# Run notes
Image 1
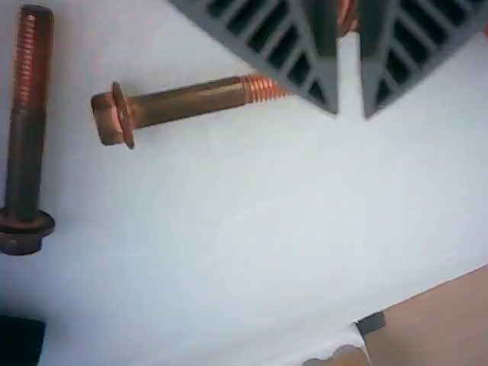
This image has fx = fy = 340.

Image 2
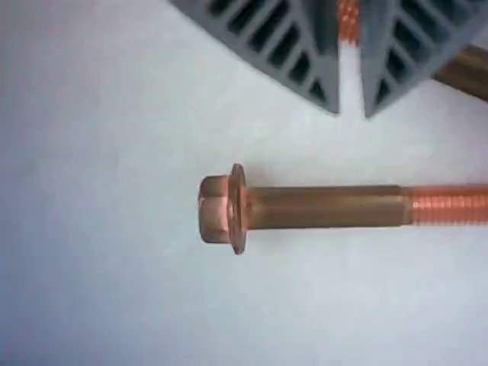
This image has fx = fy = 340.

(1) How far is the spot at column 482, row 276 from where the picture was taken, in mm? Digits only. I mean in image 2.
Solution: 178
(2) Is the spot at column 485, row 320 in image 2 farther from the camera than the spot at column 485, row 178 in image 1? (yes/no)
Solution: no
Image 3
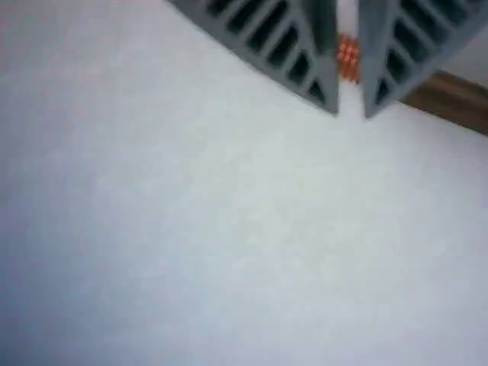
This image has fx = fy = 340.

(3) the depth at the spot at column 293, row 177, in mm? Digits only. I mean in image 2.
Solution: 192
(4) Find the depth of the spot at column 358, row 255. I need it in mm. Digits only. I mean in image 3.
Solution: 168
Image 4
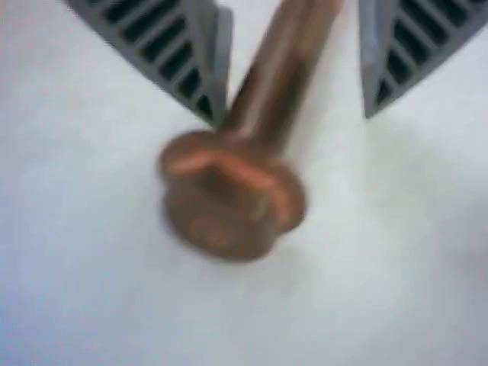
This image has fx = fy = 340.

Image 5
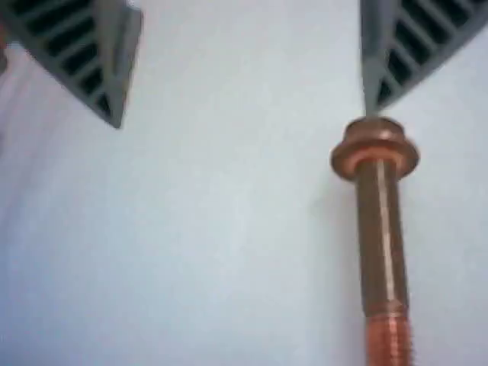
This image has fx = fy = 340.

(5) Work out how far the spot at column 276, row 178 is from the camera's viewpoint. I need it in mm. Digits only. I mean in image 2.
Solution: 193
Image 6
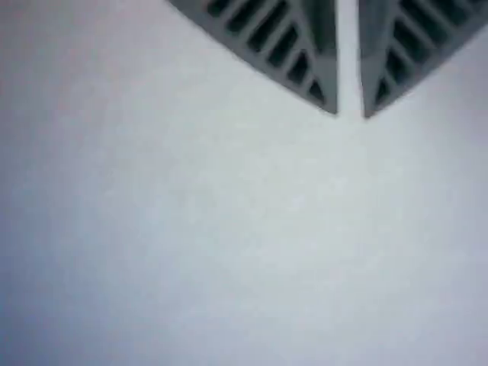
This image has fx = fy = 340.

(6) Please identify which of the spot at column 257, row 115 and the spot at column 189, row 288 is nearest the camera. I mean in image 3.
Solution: spot at column 189, row 288
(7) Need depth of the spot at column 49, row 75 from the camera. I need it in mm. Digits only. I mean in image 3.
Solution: 227
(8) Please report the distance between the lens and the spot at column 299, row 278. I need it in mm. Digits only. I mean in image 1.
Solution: 206
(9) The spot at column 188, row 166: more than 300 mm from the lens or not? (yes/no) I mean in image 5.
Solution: no
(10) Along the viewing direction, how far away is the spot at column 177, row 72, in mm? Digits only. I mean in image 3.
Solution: 224
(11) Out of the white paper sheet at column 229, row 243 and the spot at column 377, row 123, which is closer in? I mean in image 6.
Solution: white paper sheet at column 229, row 243
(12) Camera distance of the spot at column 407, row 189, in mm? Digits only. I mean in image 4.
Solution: 140
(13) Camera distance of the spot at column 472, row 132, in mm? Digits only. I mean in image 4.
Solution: 127
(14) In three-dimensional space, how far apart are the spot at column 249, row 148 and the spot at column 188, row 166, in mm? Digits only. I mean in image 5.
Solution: 36
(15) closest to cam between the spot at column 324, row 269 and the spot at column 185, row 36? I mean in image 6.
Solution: spot at column 324, row 269
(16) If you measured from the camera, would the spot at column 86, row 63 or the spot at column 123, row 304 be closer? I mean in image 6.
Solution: spot at column 123, row 304
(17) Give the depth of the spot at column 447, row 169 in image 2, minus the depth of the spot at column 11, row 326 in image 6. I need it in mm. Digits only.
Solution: 32
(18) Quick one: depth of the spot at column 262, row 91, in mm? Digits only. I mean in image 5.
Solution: 178
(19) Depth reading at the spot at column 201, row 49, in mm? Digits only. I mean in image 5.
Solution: 168
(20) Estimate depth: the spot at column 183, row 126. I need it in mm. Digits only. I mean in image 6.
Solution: 225
